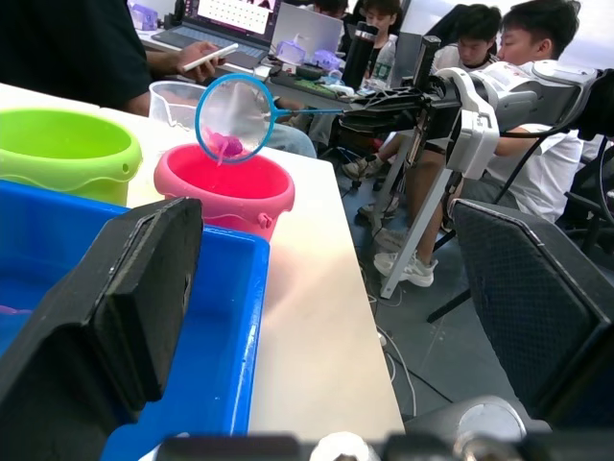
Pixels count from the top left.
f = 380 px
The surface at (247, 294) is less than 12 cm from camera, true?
no
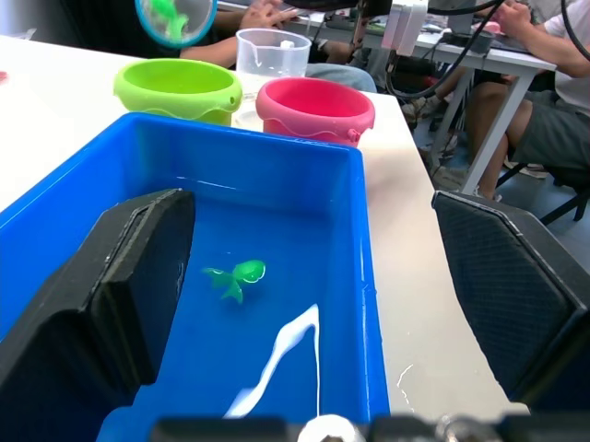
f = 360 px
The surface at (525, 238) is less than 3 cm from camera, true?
no
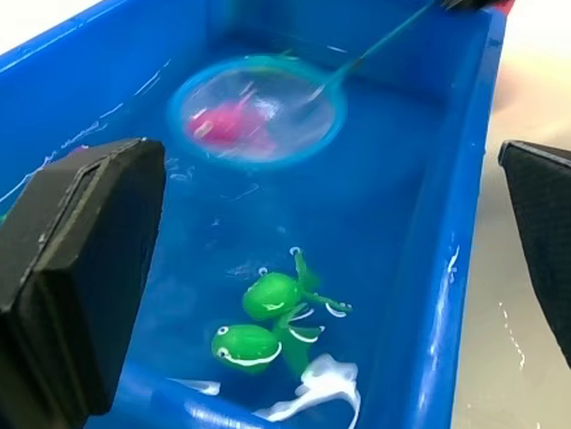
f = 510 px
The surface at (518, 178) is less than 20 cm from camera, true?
yes
